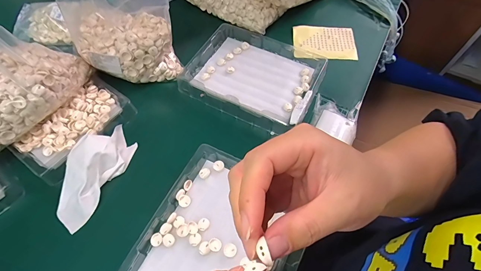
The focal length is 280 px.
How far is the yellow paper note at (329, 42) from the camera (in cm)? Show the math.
Edge pixels: (293, 41), (355, 44)
Physical size: about 12.5 cm
Size in pixels = sqrt((355 - 293)^2 + (44 - 41)^2) = 62 px
Depth = focal length * physical size / size in pixels = 280 * 12.5 / 62 = 56.5 cm
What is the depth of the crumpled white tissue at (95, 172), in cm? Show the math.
Edge pixels: (122, 125), (56, 214)
Physical size: about 15.8 cm
Size in pixels = sqrt((122 - 56)^2 + (214 - 125)^2) = 111 px
Depth = focal length * physical size / size in pixels = 280 * 15.8 / 111 = 39.9 cm
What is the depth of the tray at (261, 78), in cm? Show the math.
Edge pixels: (197, 50), (312, 101)
Physical size: about 22.5 cm
Size in pixels = sqrt((312 - 197)^2 + (101 - 50)^2) = 126 px
Depth = focal length * physical size / size in pixels = 280 * 22.5 / 126 = 50.0 cm
